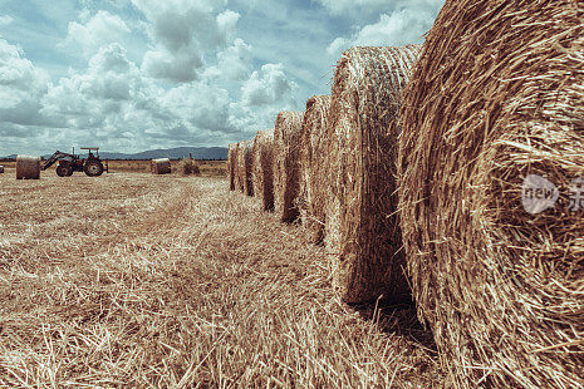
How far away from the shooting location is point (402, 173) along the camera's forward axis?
241 cm

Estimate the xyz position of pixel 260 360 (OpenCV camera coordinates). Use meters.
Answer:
(-0.18, 0.97, 2.16)

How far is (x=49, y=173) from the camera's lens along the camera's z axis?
2586 cm

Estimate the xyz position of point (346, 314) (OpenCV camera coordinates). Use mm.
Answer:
(424, 936, 2885)

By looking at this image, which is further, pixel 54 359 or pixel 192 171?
pixel 192 171

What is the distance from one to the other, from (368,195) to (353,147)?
50 cm

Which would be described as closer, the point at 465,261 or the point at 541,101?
the point at 541,101

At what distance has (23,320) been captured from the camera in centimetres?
280

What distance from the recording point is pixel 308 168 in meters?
5.29

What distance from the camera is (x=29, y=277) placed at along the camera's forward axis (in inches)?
144

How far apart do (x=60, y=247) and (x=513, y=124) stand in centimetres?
511

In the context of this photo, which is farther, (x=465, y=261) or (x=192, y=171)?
(x=192, y=171)

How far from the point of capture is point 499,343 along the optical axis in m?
1.83

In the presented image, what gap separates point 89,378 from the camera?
2.13 meters

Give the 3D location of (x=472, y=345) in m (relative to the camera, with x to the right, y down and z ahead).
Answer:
(0.98, 0.82, 1.99)

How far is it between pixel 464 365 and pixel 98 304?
8.81 feet

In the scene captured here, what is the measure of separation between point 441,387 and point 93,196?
37.5 ft

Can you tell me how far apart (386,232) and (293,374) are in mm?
1287

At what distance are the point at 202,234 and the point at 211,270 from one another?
4.60 ft

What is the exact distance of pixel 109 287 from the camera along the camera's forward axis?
3.23 m

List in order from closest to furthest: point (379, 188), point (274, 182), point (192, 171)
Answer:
point (379, 188)
point (274, 182)
point (192, 171)

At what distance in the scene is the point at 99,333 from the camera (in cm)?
260

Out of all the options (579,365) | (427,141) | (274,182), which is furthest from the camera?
(274,182)
